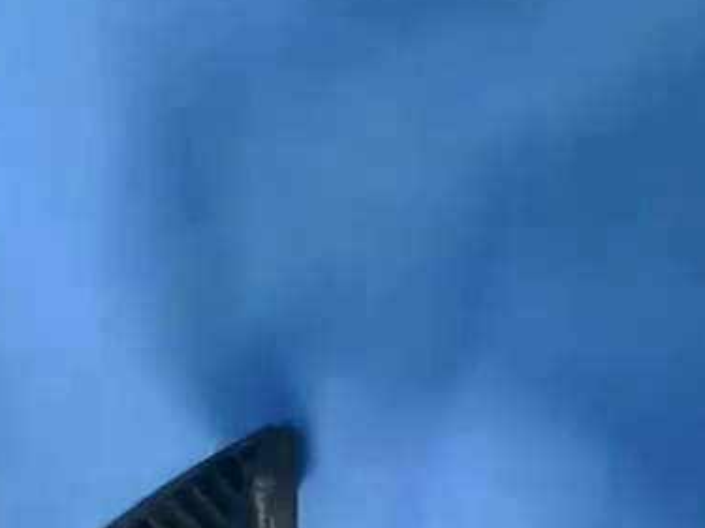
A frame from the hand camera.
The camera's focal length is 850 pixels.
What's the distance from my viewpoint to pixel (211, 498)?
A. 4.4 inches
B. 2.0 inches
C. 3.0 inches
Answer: A. 4.4 inches
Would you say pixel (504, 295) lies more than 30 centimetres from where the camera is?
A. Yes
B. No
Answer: B. No
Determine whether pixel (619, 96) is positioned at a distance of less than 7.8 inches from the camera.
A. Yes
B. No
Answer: A. Yes
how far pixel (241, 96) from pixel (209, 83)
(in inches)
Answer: 0.2 inches
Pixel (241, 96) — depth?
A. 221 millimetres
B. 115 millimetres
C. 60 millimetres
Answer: B. 115 millimetres
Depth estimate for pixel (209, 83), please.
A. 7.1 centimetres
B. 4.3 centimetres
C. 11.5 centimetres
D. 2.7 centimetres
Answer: C. 11.5 centimetres
